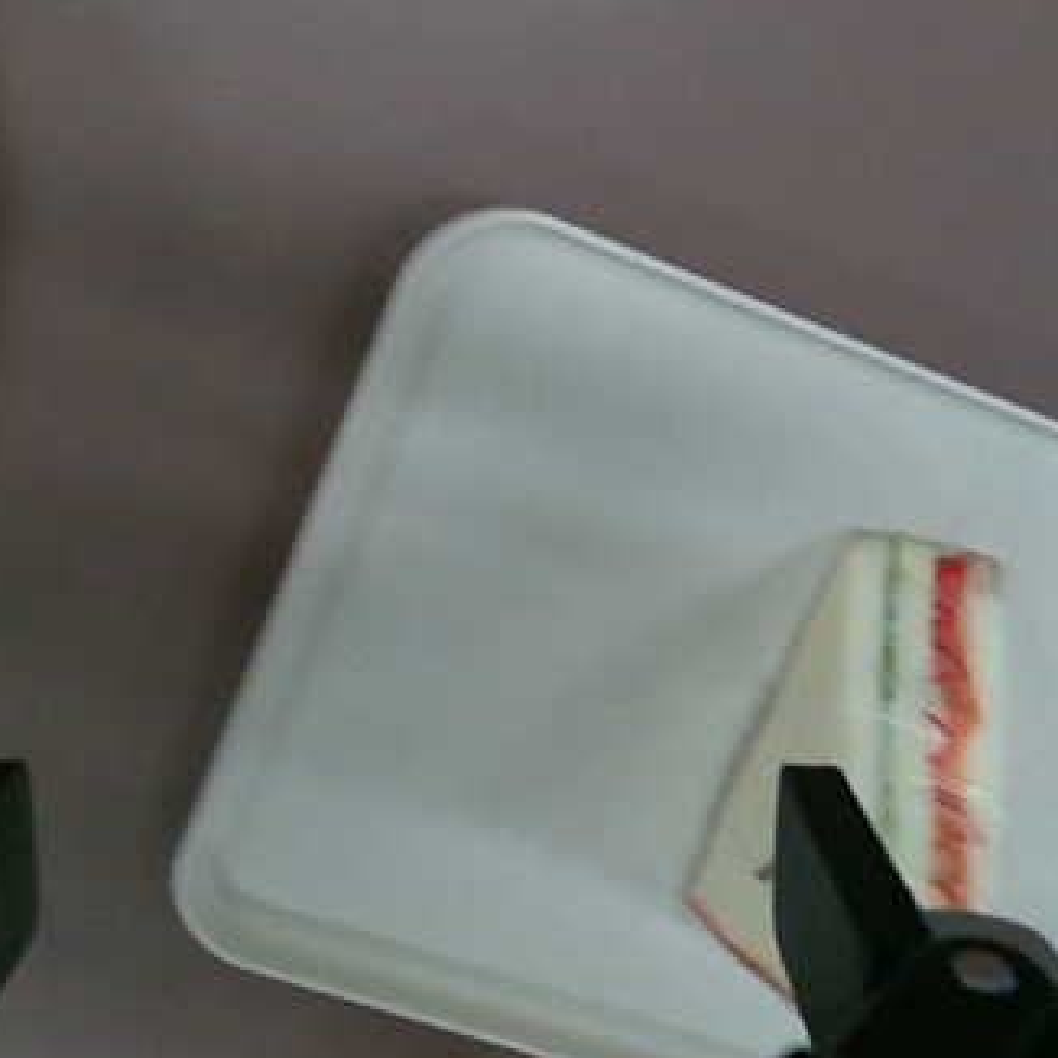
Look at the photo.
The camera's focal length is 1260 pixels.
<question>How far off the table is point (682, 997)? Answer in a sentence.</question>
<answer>Its height is 0.0 centimeters.</answer>
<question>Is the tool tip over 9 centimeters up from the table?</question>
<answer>Yes</answer>
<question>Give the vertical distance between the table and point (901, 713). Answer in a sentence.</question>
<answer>It's 4.5 centimeters up.</answer>
